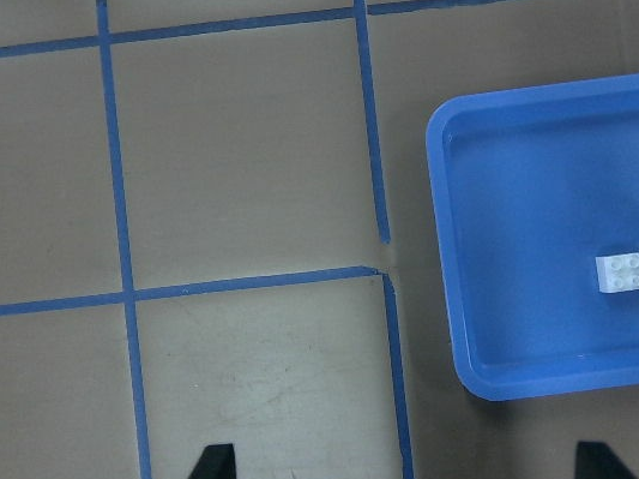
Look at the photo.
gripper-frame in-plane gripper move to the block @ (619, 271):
right: 209 mm; up: 0 mm
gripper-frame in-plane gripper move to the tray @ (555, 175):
right: 160 mm; up: 85 mm
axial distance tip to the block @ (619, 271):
334 mm
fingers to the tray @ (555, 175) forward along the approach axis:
366 mm
